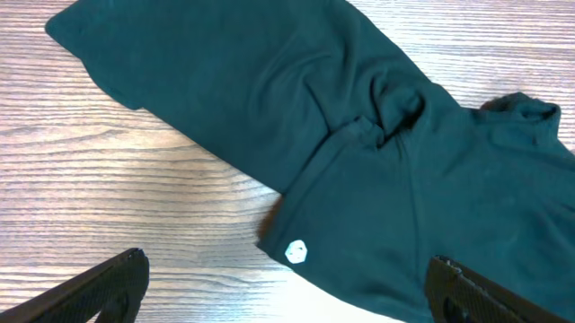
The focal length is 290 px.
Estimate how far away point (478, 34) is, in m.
0.276
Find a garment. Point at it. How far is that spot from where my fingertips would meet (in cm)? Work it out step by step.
Where the fingertips would meet: at (285, 265), depth ≈ 9.5 cm
Garment: at (416, 178), depth ≈ 27.5 cm
Ahead = object depth - fingertip depth = 27.5 - 9.5 = 18.0 cm
Right of the fingertips ≈ 12.2 cm
Down from the fingertips ≈ -1.9 cm
Distance = sqrt(ahead^2 + right^2 + down^2) = sqrt(18.0^2 + 12.2^2 + (-1.9)^2) = 21.8 cm
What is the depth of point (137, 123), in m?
0.257
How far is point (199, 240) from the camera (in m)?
0.262
